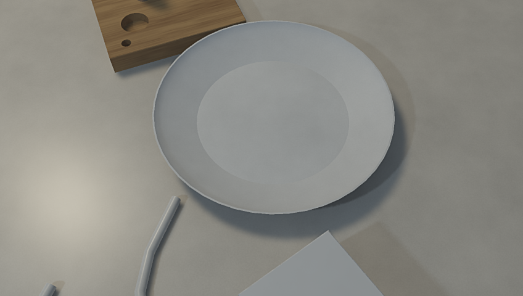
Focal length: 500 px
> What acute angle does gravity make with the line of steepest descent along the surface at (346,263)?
roughly 90 degrees
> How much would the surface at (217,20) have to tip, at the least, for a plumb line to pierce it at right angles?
roughly 0 degrees
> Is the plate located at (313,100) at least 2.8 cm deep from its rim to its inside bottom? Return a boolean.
false
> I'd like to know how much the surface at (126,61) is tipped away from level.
roughly 90 degrees
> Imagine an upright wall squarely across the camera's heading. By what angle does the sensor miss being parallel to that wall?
roughly 57 degrees
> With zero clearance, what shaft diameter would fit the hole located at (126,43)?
roughly 0.8 cm
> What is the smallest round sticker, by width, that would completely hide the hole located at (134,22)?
roughly 2.4 cm
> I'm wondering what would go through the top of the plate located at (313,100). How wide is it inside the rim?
roughly 17.7 cm
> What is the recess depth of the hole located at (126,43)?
roughly 0.6 cm
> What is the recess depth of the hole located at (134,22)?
roughly 0.9 cm
